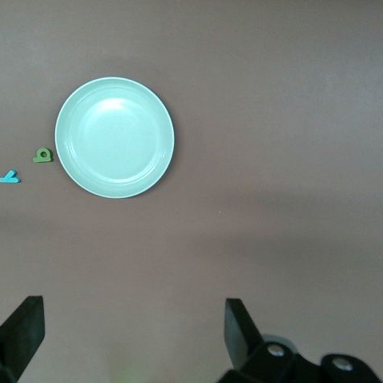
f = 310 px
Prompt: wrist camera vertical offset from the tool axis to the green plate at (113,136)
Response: 114 millimeters up

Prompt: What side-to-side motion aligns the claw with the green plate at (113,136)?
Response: 61 millimeters left

